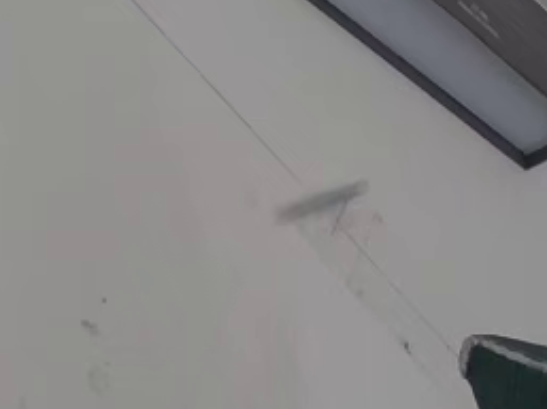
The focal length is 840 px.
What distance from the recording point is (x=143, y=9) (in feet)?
1.058

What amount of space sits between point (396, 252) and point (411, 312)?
2.7cm

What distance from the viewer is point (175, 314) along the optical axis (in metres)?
0.261

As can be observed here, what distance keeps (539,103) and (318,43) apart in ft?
0.433

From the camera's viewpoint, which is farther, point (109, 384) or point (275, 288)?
point (275, 288)

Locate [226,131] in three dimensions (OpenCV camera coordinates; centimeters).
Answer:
(-1.8, -2.7, 32.6)

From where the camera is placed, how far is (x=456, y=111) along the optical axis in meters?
0.468

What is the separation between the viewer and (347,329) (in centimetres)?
32.5

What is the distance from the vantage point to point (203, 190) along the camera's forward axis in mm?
300

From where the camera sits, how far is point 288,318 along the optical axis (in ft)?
0.990

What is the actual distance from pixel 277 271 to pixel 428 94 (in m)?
0.184

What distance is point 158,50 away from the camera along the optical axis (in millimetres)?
318

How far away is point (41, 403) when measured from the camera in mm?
210

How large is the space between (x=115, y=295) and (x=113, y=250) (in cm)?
1.5

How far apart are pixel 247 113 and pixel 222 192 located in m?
0.046

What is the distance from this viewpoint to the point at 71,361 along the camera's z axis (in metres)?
0.223

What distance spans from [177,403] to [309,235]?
0.355 feet

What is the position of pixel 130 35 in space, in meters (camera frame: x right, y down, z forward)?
(-0.052, -0.061, 0.310)

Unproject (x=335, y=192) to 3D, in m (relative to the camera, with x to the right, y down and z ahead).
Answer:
(0.024, -0.004, 0.360)
